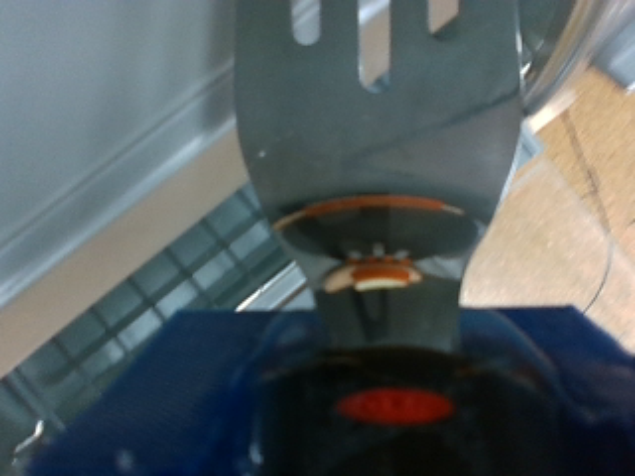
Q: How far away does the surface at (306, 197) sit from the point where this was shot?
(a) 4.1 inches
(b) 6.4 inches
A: (a)
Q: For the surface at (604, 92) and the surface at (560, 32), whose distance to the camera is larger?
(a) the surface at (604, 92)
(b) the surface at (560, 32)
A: (a)
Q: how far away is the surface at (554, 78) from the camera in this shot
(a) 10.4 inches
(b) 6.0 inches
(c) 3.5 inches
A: (a)
